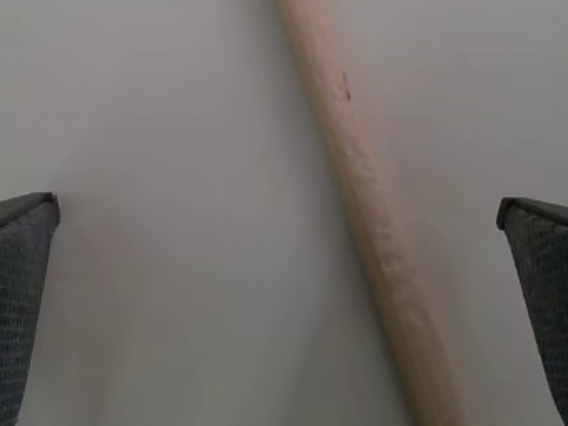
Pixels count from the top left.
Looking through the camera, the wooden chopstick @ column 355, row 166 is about 10.2 cm away.
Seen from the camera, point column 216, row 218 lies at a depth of 10.2 cm.
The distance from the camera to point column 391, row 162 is 10.9 cm.
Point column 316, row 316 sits 9.9 cm from the camera.
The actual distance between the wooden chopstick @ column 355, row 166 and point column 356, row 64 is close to 2.2 cm.
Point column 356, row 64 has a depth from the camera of 11.4 cm.
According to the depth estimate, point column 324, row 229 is 10.4 cm from the camera.
